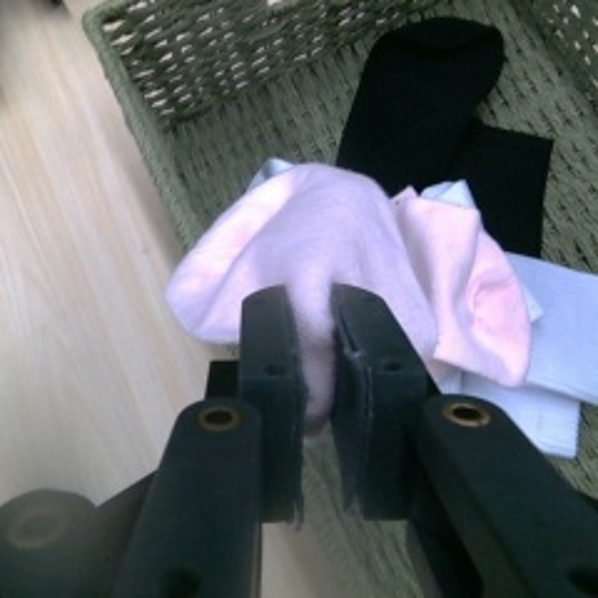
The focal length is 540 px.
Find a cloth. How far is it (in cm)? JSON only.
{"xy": [417, 143], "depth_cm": 31.2}
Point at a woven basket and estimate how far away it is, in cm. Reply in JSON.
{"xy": [232, 71], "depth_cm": 32.2}
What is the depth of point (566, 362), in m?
0.278
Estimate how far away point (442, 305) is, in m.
0.245
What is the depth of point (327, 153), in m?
0.336
